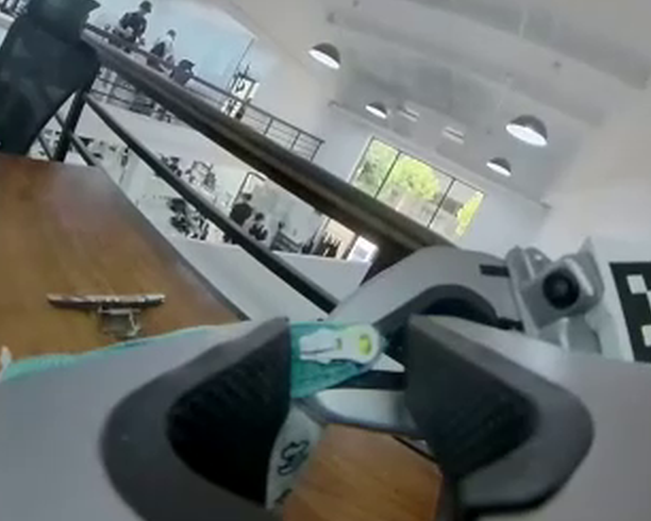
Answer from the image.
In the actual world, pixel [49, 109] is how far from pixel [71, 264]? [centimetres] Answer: Roughly 71.2 cm.
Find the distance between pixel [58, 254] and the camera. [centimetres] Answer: I'd estimate 44.2 cm.
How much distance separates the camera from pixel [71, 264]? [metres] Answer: Maybe 0.445 m.
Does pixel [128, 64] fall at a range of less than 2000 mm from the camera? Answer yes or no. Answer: yes
